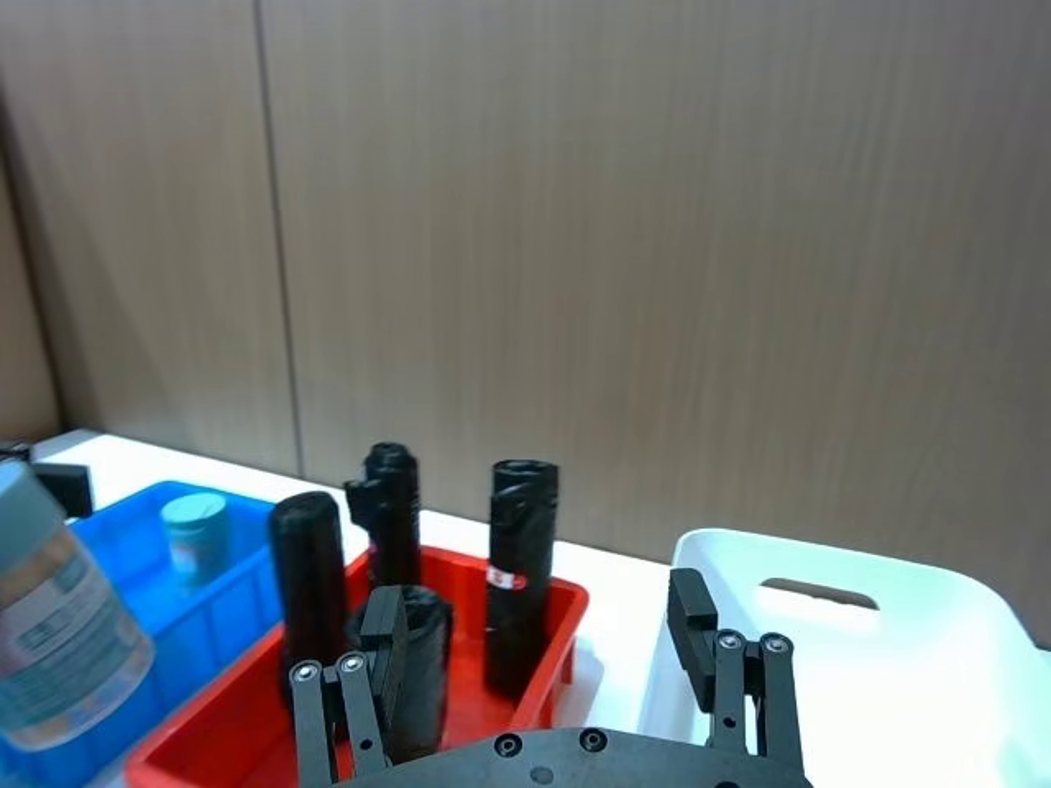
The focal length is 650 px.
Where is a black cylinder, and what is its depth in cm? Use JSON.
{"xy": [523, 504], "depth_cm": 41.4}
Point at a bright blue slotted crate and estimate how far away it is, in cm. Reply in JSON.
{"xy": [202, 627], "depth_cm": 44.3}
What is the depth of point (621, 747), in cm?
10.9
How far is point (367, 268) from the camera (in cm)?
64.4
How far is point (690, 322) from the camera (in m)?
0.541
